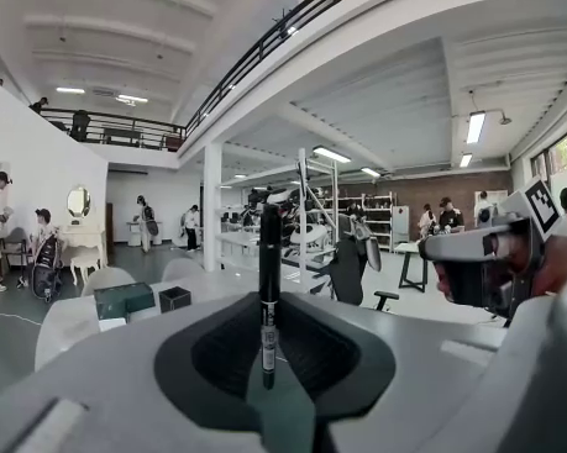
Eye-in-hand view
How far does the camera sit from the pen holder at (173, 299)?
[A] 0.4m
[B] 1.0m
[C] 0.6m

[C] 0.6m

Judging from the image, how far is the pen holder at (173, 299) from the spot at (289, 51)?
[A] 2.2m
[B] 1.1m

[A] 2.2m

Is distance camera to the spot at (237, 47) smaller than 7.8m?
[A] No
[B] Yes

[B] Yes

Which is the more distant of the spot at (314, 95) and the spot at (134, 236)?
[A] the spot at (314, 95)
[B] the spot at (134, 236)

[B] the spot at (134, 236)

Which has more distance from the camera: the spot at (289, 51) or the spot at (374, 115)?
[A] the spot at (289, 51)
[B] the spot at (374, 115)

[B] the spot at (374, 115)

I need to know: is the spot at (414, 82) nearer the camera than the spot at (384, 141) is?
[A] No
[B] Yes

[B] Yes

Kindly provide the distance between the spot at (134, 236) and the spot at (374, 115).
[A] 13.3m
[B] 6.9m

[B] 6.9m

